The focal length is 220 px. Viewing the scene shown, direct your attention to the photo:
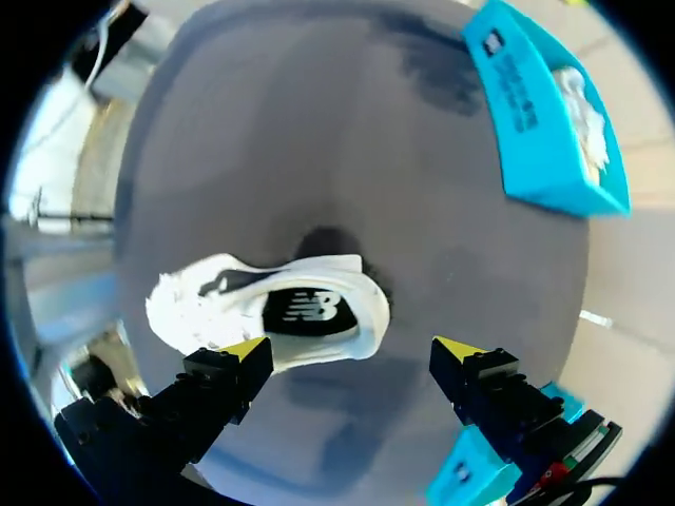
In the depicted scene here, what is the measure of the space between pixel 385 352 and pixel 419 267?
0.381 feet

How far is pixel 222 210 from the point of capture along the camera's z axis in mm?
231

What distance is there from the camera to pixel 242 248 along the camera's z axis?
0.779 ft

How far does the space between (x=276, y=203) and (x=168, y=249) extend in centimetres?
17.4

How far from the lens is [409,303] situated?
0.851ft

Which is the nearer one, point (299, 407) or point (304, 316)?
point (304, 316)

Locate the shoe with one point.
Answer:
(265, 306)

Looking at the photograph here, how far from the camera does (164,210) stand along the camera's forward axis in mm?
221

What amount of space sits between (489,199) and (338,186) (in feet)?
0.68

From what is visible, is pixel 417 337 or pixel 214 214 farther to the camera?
pixel 417 337

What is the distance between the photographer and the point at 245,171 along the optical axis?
229 mm

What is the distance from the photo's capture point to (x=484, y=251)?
262mm

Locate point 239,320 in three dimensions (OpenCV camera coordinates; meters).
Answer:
(-0.095, 0.052, 0.166)

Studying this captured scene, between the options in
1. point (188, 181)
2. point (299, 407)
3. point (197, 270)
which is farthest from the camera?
point (299, 407)

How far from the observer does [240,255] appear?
23.8 cm

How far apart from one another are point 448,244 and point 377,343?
172 mm

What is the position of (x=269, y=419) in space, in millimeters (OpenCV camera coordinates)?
(-129, 250, 264)

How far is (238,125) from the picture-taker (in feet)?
0.73
